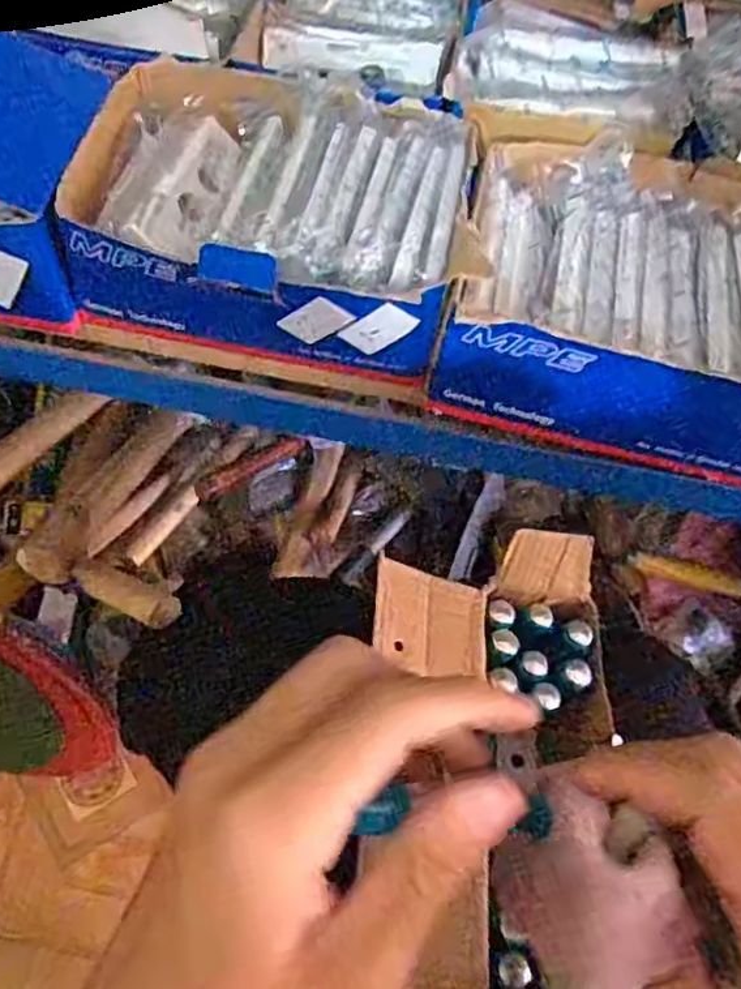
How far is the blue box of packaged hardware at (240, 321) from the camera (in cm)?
46.1
